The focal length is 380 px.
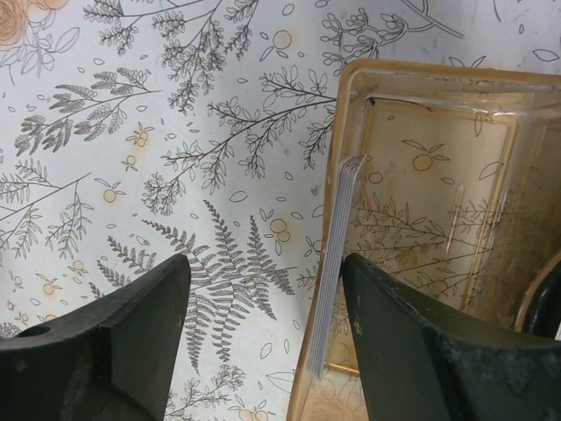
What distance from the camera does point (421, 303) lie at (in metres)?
0.09

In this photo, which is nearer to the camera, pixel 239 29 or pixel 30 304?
pixel 239 29

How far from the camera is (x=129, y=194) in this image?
0.22 m

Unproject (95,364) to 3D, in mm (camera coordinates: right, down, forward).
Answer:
(-35, 29, 69)

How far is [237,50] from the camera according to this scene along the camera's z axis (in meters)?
0.19

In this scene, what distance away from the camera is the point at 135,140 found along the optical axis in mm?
214

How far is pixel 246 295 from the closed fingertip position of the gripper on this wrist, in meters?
0.07

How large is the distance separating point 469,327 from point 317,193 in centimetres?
12.3

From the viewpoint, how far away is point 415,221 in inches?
7.32

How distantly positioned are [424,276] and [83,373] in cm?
16.4

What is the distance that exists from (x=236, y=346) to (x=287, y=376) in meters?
0.03

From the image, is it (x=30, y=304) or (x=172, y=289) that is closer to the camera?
(x=172, y=289)

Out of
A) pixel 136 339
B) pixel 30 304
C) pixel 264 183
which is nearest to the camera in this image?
pixel 136 339

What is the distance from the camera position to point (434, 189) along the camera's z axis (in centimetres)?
18.1

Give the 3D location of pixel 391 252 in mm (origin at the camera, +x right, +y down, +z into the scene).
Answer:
(55, 21, 192)

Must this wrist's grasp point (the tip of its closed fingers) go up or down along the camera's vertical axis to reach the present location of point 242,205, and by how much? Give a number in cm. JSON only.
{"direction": "up", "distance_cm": 2.3}

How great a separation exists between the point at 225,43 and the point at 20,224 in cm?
18.3

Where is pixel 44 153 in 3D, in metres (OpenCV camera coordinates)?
(-0.148, -0.035, 0.231)

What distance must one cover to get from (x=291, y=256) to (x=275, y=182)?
0.133 ft

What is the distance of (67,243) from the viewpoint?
24.0 centimetres

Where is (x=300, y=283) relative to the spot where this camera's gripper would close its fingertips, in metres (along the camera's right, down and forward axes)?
(0.017, 0.020, 0.058)

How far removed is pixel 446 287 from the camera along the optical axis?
18.8 centimetres

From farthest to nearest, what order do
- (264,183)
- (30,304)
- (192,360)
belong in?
(30,304), (192,360), (264,183)

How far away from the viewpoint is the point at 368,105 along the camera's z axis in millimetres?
180

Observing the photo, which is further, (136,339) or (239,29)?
(239,29)

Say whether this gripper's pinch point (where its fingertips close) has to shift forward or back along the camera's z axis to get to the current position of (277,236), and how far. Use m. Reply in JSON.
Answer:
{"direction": "forward", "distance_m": 0.056}

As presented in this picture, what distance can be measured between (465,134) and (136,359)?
6.33 inches
